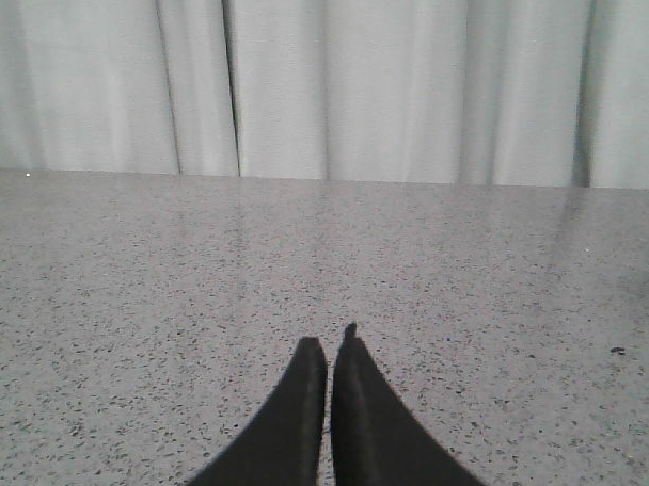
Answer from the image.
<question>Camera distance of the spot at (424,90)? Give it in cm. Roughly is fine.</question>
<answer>The z-distance from the camera to the spot at (424,90) is 57 cm.</answer>
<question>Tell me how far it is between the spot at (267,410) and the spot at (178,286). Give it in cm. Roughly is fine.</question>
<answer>In the real scene, the spot at (267,410) and the spot at (178,286) are separated by 30 cm, point to point.</answer>
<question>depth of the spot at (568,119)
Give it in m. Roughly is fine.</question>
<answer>The distance from the camera to the spot at (568,119) is 0.60 m.</answer>
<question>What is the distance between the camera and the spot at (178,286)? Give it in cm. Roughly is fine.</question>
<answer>In this image, the depth of the spot at (178,286) is roughly 37 cm.</answer>
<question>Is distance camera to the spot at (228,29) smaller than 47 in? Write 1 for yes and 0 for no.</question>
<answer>1</answer>
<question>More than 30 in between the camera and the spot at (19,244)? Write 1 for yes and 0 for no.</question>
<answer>0</answer>
